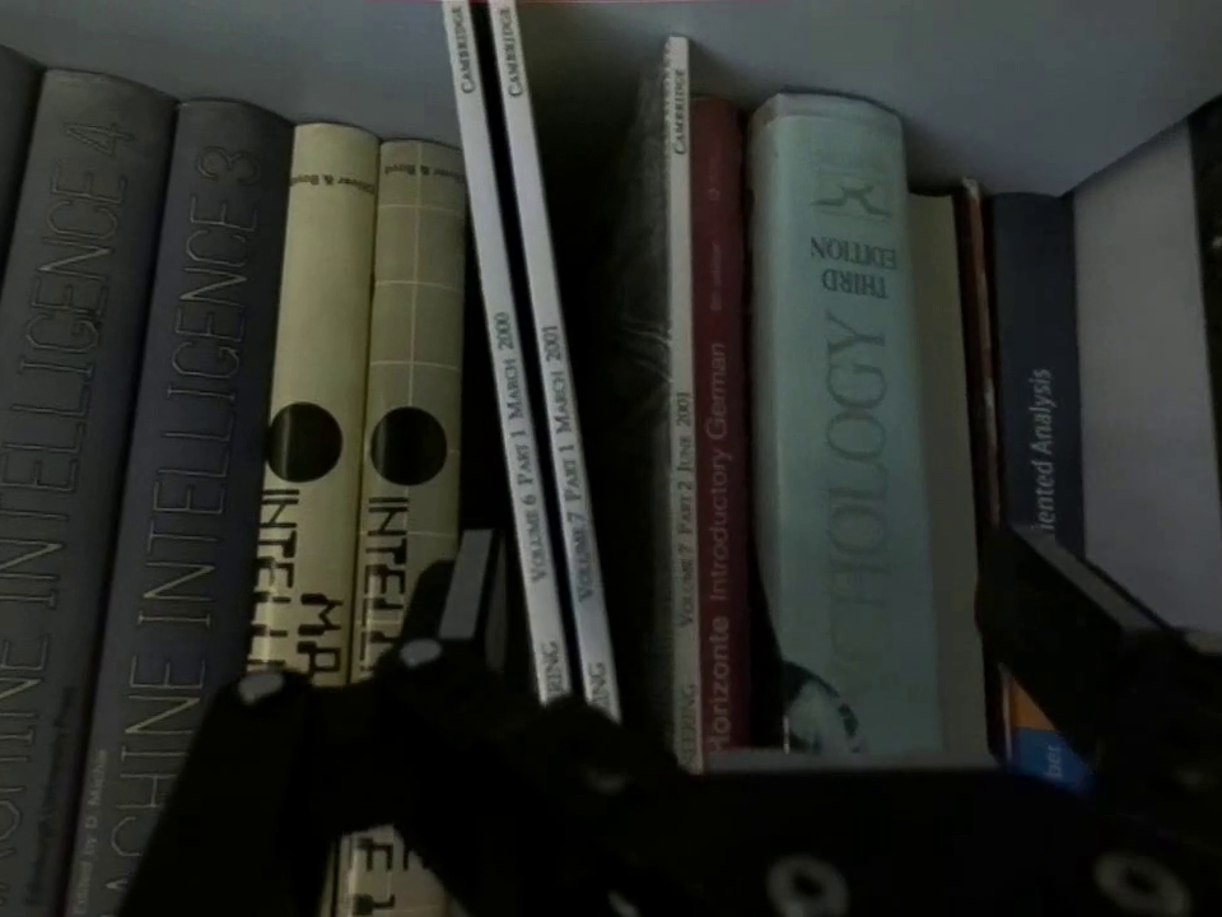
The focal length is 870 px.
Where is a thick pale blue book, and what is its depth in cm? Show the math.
Location: (835, 381)
Edge pixels: (754, 434), (922, 420)
Span in pixels = √((922 − 754)² + (434 − 420)²) = 169 px
Physical span ≈ 4.3 cm
Distance from the camera = focal length × physical span / span in pixels = 870 × 4.3 / 169 = 22.1 cm
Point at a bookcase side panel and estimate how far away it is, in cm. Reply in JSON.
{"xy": [1146, 381], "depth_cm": 23.9}
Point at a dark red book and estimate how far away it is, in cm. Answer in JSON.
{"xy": [716, 381], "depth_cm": 22.5}
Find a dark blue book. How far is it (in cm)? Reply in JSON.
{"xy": [1032, 319], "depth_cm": 26.3}
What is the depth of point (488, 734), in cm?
9.6
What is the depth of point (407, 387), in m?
0.261
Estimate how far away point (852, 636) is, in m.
0.207
